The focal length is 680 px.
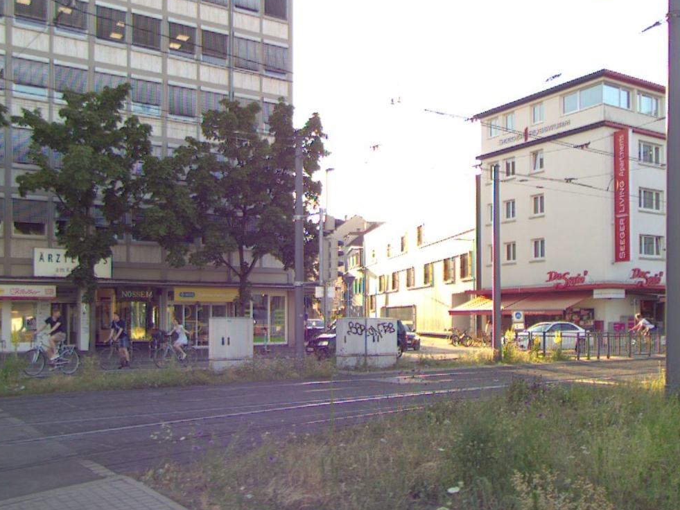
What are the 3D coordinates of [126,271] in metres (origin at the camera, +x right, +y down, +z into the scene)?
(-10.46, 0.78, 33.05)

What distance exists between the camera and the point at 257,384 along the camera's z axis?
50.3 feet

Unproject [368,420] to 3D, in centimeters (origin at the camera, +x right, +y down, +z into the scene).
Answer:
(37, 211, 896)

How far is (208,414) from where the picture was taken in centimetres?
1027

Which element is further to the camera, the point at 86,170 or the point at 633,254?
the point at 633,254

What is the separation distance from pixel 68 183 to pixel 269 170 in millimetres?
10621

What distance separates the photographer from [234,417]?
10091 mm

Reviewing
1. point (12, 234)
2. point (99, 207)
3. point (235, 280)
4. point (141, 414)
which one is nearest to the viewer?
point (141, 414)

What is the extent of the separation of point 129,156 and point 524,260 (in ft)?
91.9

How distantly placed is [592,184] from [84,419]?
38.2 m

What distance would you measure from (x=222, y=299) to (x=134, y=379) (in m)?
21.3

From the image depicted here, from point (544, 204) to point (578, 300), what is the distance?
260 inches

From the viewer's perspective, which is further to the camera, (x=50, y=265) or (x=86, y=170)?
(x=50, y=265)

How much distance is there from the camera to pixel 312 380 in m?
16.2

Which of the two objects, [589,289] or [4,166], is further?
[589,289]

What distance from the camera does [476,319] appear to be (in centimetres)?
4984

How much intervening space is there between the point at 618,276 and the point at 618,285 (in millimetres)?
2272

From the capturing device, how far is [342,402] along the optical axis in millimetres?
11851

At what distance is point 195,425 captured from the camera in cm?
950

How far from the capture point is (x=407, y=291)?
221 ft

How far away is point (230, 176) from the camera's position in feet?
95.7

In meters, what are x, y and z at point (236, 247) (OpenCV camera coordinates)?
(-4.79, -0.32, 31.44)

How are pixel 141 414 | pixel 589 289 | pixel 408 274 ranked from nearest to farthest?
1. pixel 141 414
2. pixel 589 289
3. pixel 408 274
